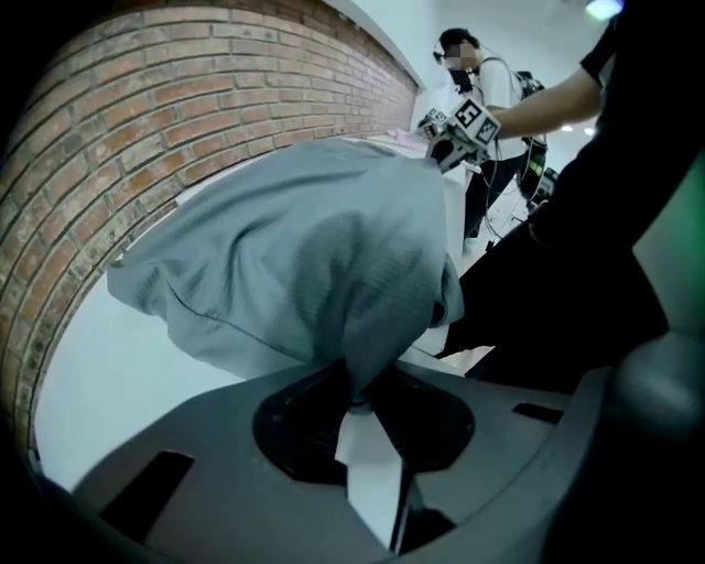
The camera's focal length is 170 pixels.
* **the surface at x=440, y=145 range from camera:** 0.308 m
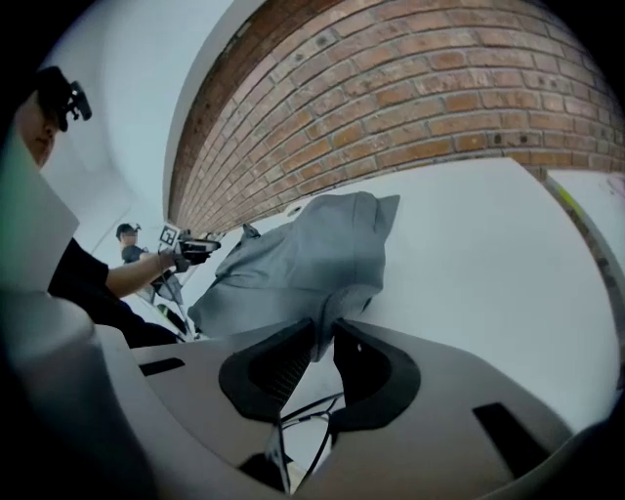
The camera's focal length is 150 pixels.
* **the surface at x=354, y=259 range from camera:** 0.208 m
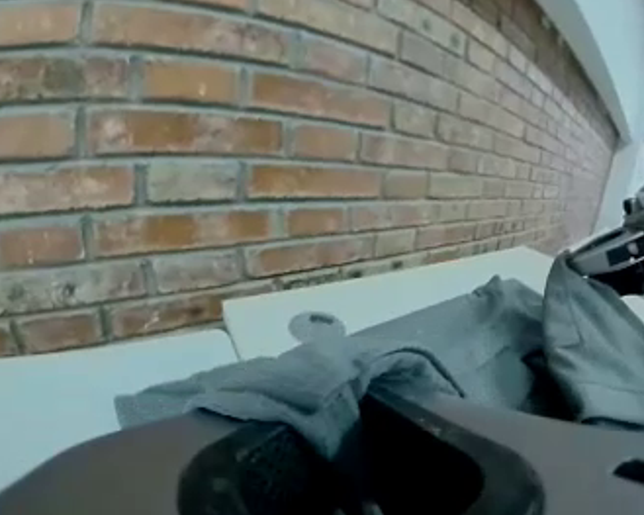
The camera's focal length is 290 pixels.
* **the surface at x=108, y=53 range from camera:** 0.233 m
